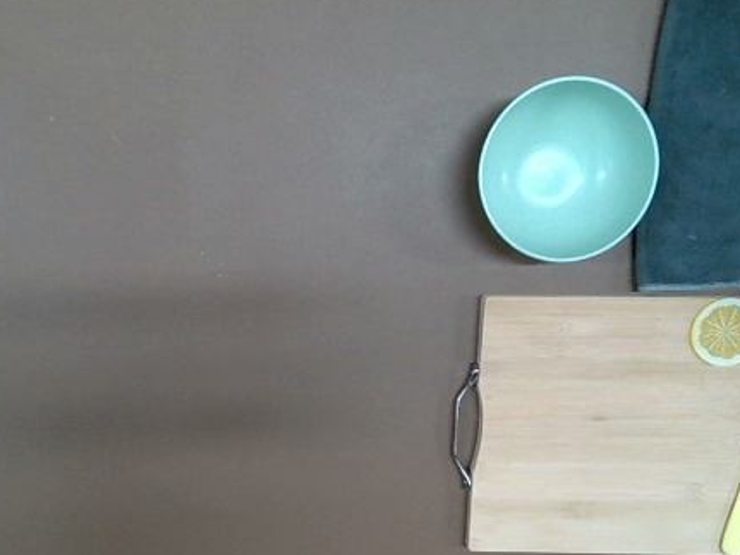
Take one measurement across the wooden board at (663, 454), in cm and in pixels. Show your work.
Physical span ≈ 23.4 cm
Edge pixels: (662, 552), (666, 298)
Span in pixels = √((666 − 662)² + (552 − 298)²) = 254 px
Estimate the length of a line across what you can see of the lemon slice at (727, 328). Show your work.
Physical span ≈ 5.7 cm
Edge pixels: (727, 298), (727, 365)
Span in pixels = 365 − 298 = 67 px
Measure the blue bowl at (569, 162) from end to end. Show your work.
Physical span ≈ 13.4 cm
Edge pixels: (569, 76), (569, 260)
Span in pixels = 260 − 76 = 184 px
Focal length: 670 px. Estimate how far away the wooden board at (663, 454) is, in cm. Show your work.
Depth = focal length × physical span ÷ span in pixels = 670 × 23.4 ÷ 254 = 61.7 cm
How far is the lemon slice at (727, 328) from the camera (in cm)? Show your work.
Depth = focal length × physical span ÷ span in pixels = 670 × 5.7 ÷ 67 = 57.0 cm
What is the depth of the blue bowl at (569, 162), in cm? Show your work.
Depth = focal length × physical span ÷ span in pixels = 670 × 13.4 ÷ 184 = 48.8 cm
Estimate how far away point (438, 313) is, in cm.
57.4
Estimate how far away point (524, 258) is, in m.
0.562
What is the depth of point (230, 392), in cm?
59.7
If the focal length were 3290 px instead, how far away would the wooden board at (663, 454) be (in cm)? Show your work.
Depth = focal length × physical span ÷ span in pixels = 3290 × 23.4 ÷ 254 = 303.1 cm
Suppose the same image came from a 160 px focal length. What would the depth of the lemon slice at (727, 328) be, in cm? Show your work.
Depth = focal length × physical span ÷ span in pixels = 160 × 5.7 ÷ 67 = 13.6 cm
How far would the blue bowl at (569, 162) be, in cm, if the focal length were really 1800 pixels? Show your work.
Depth = focal length × physical span ÷ span in pixels = 1800 × 13.4 ÷ 184 = 131.1 cm
